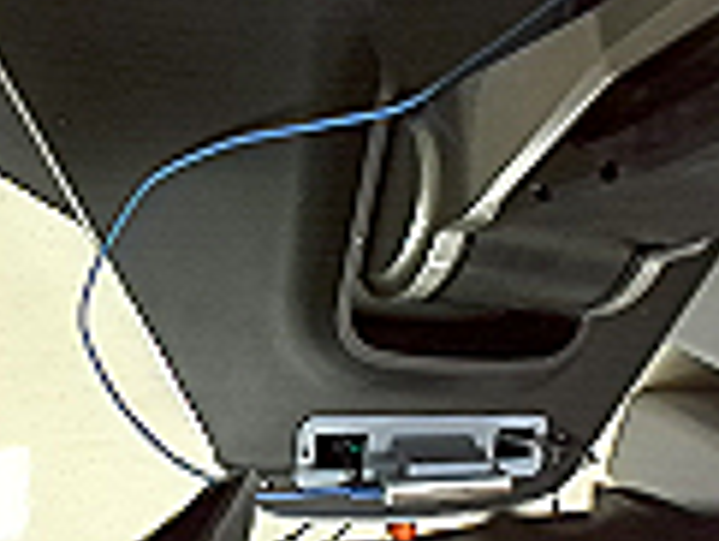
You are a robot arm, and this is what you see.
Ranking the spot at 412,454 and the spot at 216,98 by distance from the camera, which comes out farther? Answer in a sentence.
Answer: Between the spot at 412,454 and the spot at 216,98, the greater distance from the camera belongs to the spot at 412,454.
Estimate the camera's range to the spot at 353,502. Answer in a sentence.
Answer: Seen from the camera, the spot at 353,502 lies at a depth of 39.4 cm.
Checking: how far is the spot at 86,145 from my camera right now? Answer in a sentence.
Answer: The camera sees the spot at 86,145 at a depth of 30.6 cm.
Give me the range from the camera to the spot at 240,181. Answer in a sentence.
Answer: In camera coordinates, the spot at 240,181 has a depth of 33.7 cm.
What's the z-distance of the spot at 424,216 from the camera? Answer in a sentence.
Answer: From the lens, the spot at 424,216 is about 30.1 cm away.
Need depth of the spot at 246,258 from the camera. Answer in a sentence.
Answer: In this image, the depth of the spot at 246,258 is roughly 34.7 cm.
